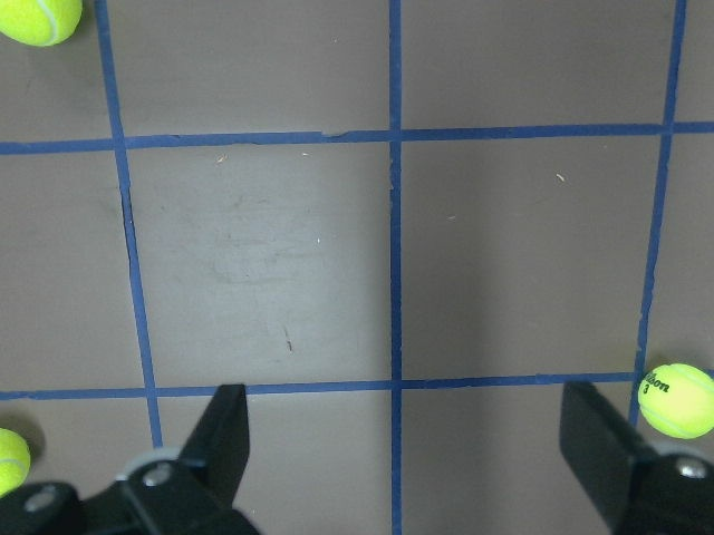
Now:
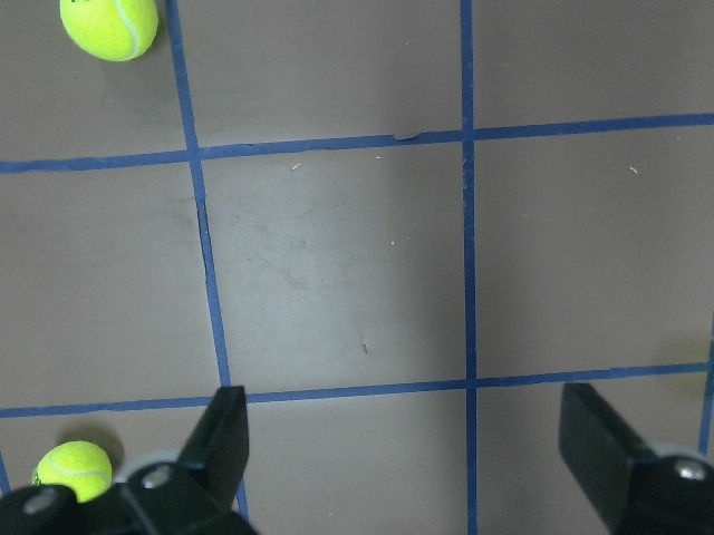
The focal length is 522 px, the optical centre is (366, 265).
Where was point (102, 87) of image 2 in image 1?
[27, 71]
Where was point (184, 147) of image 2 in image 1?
[109, 136]
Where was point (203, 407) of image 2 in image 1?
[126, 399]
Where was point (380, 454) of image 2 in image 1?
[305, 453]
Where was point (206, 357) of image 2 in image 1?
[130, 348]
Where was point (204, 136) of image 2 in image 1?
[130, 125]
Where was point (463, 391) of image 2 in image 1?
[388, 392]
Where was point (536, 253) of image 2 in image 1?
[462, 257]
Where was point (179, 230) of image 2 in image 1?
[103, 218]
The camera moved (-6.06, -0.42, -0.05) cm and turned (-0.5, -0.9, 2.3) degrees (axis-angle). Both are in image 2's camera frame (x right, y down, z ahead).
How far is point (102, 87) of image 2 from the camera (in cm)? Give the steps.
In image 1: (27, 71)
Lens distortion: small
Corrected for the turn = (27, 71) rotated by (0.5, 0.9, -2.3) degrees = (30, 81)
Shift in x = 30 - 102 = -72 px
Pixels from centre = 30 - 366 = -336 px
Depth = (focal length * move right - pixels from centre * move ahead) / shift = (522 * (-6.06) - (-336) * (-0.05)) / (-72) = (-3163.32 - 16.8) / (-72) = -3180.12 / (-72) = 44.2 cm
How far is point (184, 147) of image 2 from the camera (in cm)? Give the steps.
In image 1: (109, 136)
Lens distortion: small
Corrected for the turn = (109, 136) rotated by (0.5, 0.9, -2.3) degrees = (114, 142)
Shift in x = 114 - 184 = -70 px
Pixels from centre = 114 - 366 = -252 px
Depth = (focal length * move right - pixels from centre * move ahead) / shift = (522 * (-6.06) - (-252) * (-0.05)) / (-70) = (-3163.32 - 12.6) / (-70) = -3175.92 / (-70) = 45.4 cm
